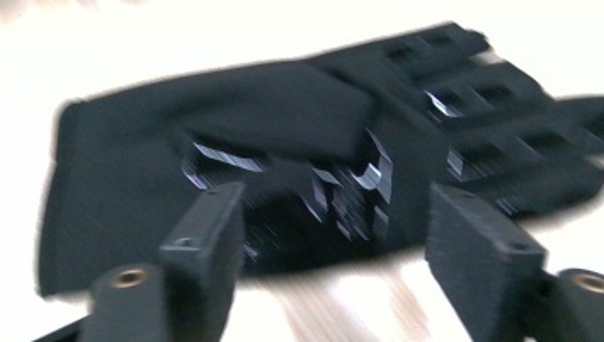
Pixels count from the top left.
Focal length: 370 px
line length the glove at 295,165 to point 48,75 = 14 centimetres.
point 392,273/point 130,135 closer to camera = Point 392,273.
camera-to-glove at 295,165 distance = 14 centimetres.
